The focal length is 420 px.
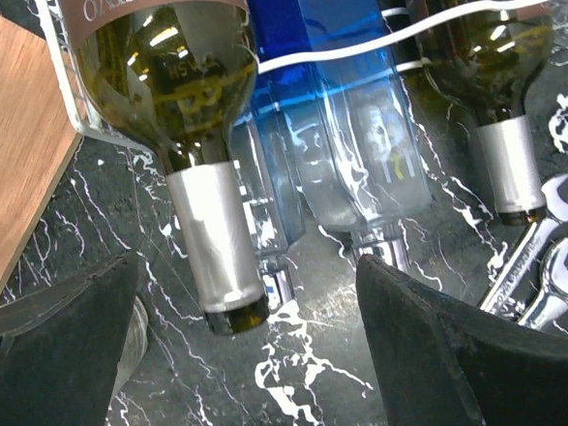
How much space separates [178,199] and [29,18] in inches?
10.08

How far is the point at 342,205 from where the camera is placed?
25.7 centimetres

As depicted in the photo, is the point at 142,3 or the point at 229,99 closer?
the point at 142,3

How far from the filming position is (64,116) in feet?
0.981

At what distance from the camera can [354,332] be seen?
0.328 m

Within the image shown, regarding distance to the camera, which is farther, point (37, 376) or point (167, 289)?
point (167, 289)

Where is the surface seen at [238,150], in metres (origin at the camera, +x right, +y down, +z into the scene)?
(-0.027, -0.036, 0.242)

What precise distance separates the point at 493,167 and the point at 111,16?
0.244 m

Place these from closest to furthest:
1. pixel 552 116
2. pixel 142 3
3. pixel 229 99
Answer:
pixel 142 3 → pixel 229 99 → pixel 552 116

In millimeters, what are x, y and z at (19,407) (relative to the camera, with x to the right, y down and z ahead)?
(-48, 35, 71)

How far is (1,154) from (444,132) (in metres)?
0.335

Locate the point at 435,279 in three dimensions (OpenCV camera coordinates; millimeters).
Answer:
(115, 50, 328)

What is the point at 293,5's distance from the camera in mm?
236

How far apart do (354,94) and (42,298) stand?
0.201m

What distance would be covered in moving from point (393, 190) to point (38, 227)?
0.267 metres

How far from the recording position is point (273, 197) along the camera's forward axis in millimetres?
244

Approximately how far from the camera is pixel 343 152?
0.243 meters

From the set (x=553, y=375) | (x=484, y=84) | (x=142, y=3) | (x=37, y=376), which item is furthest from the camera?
(x=484, y=84)

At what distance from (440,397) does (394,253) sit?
0.183 metres

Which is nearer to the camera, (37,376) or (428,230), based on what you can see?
(37,376)

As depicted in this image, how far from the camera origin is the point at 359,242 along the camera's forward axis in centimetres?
27.4

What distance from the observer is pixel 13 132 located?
0.298 m

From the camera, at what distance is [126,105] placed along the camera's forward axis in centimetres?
15.0
